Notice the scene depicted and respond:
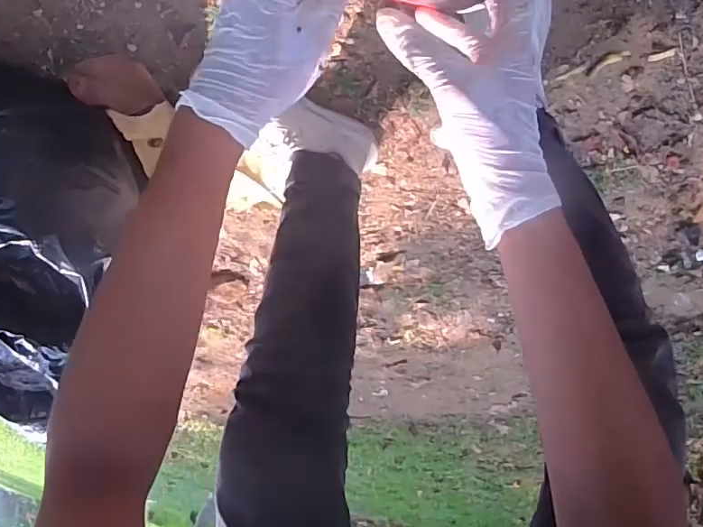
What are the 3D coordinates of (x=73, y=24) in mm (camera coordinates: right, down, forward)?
(-383, -349, 670)

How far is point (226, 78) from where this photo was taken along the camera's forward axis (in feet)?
0.988

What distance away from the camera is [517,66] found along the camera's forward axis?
12.60 inches

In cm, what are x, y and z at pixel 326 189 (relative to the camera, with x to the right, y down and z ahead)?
(-3.1, -9.4, 70.9)

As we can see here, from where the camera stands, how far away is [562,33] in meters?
0.641

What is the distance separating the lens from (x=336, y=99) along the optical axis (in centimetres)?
78.3

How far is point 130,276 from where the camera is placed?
29.7cm

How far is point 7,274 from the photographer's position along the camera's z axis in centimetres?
62.6

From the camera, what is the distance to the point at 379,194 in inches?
38.26

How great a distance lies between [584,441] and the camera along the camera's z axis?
11.63 inches

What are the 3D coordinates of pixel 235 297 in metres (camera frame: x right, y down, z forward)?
(-0.279, 0.084, 1.319)

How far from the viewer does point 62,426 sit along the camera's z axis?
0.290m
